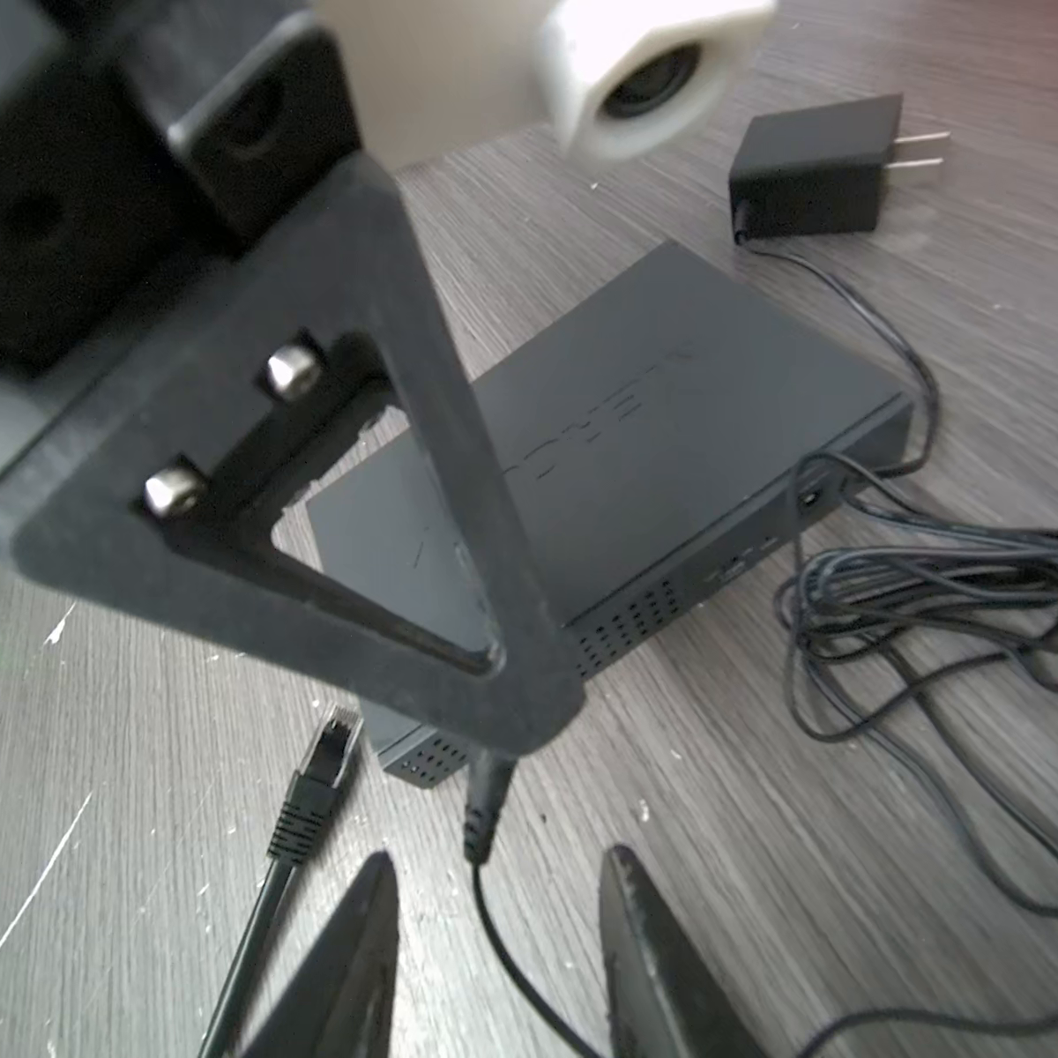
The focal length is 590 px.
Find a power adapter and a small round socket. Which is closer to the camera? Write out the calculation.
Power adapter: pixel (810, 173), depth ≈ 19.9 cm
Small round socket: pixel (810, 498), depth ≈ 15.3 cm
Compare the depths: 15.3 < 19.9
Closer to the camera: small round socket
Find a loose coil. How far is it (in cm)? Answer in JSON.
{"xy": [972, 621], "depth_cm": 13.8}
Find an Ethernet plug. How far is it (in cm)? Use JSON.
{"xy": [332, 752], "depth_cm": 17.9}
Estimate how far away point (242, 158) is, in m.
0.06
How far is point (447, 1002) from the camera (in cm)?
14.1
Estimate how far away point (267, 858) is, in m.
0.18
